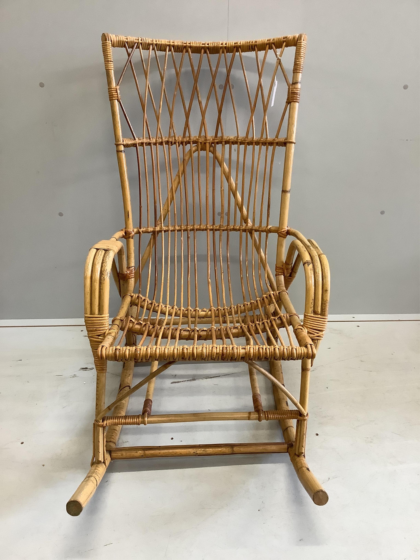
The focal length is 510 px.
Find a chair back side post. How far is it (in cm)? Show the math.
Pixel: (120, 147)
Opposite edges: (104, 33), (131, 290)
Span in pixels = √((131 - 104)² + (290 - 33)²) = 258 px
Actual span ≈ 66.6 cm
Distance from the camera = focal length · actual span / span in pixels = 510 · 66.6 / 258 = 131.7 cm
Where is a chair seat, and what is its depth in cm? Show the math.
Pixel: (210, 332)
Opposite edges: (102, 349), (304, 331)
Span in pixels = √((304 - 102)² + (349 - 331)²) = 203 px
Actual span ≈ 48.6 cm
Distance from the camera = focal length · actual span / span in pixels = 510 · 48.6 / 203 = 122.1 cm
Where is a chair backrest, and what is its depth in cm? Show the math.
Pixel: (205, 148)
Opposite edges: (202, 42), (211, 304)
Span in pixels = √((211 - 202)² + (304 - 42)²) = 262 px
Actual span ≈ 75.8 cm
Distance from the camera = focal length · actual span / span in pixels = 510 · 75.8 / 262 = 147.5 cm
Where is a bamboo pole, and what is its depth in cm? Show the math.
Pixel: (194, 418)
Opposite edges: (98, 423), (299, 413)
Span in pixels = √((299 - 98)² + (423 - 413)²) = 201 px
Actual span ≈ 46.3 cm
Distance from the camera = focal length · actual span / span in pixels = 510 · 46.3 / 201 = 117.5 cm
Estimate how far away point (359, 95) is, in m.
1.547
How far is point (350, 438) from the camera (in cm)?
126.9
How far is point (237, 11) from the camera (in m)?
1.445
